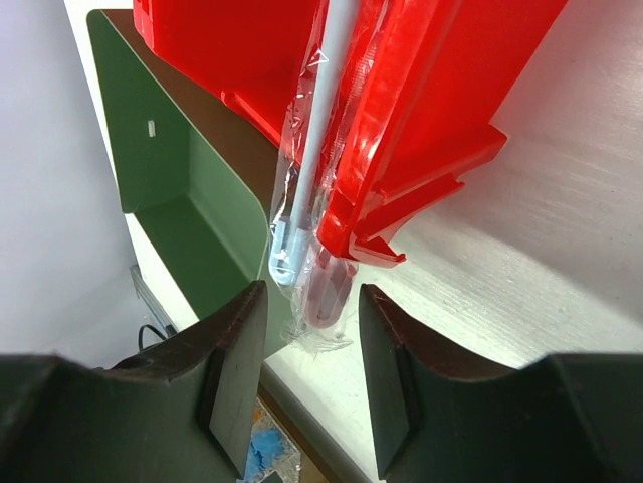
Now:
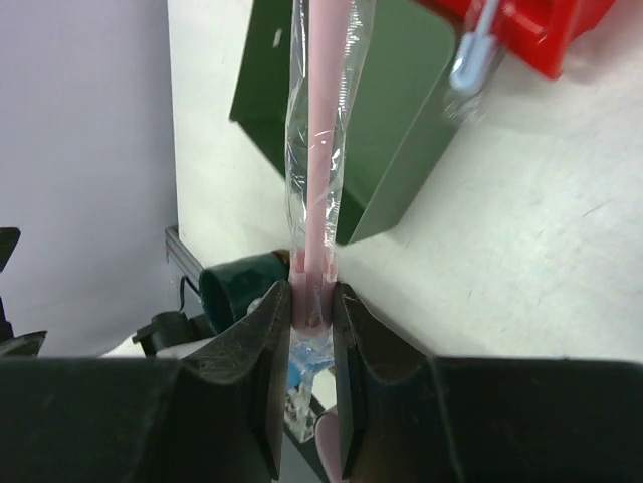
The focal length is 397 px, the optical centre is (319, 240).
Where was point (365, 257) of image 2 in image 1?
[283, 354]
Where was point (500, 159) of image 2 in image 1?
hidden
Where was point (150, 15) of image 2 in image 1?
[66, 57]
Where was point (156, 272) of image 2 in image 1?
[127, 308]
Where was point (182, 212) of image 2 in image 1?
[138, 255]
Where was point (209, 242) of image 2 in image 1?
[164, 290]
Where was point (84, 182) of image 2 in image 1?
[31, 237]
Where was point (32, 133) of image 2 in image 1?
out of view
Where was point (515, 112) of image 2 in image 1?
hidden
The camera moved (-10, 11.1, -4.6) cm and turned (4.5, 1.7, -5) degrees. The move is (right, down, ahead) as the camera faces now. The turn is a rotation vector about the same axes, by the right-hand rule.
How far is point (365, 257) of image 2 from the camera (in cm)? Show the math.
Match in image 1: (283, 354)
Lens distortion: small
Without the rotation = (283, 354) rotated by (-4.5, -1.7, 5) degrees = (259, 385)
Parallax in y = 385 − 257 = 128 px
Pixels from centre = 385 − 240 = 145 px
Depth = (focal length × move down − pixels from centre × move ahead) / parallax = (397 × 11.1 − 145 × (-4.6)) / 128 = (4406.7 − (-667)) / 128 = 5073.7 / 128 = 39.6 cm
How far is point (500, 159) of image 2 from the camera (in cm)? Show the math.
Match in image 1: hidden, so can't triangulate
Depth ≈ 26.9 cm
